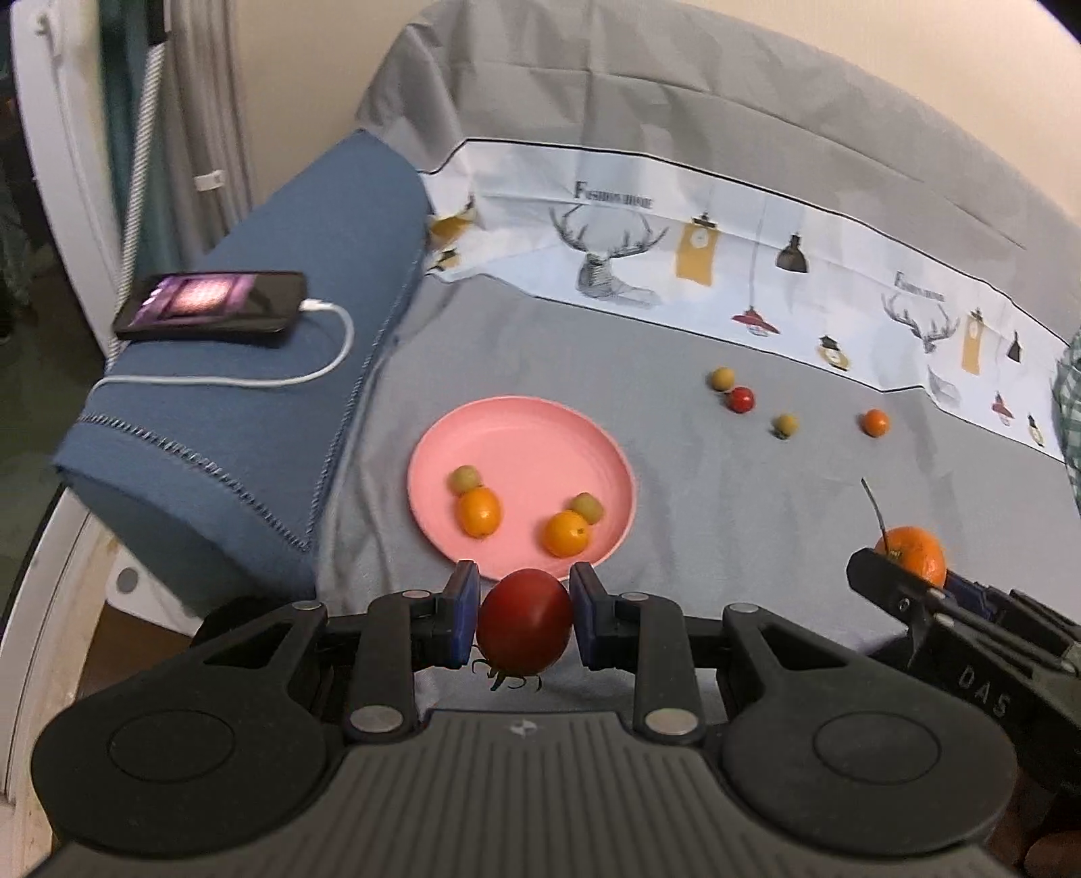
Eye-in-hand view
1. check: width of the small orange fruit at x=478, y=510 < 20 mm?
No
2. Nearer to camera: the small orange fruit at x=478, y=510, or the blue cushion?
blue cushion
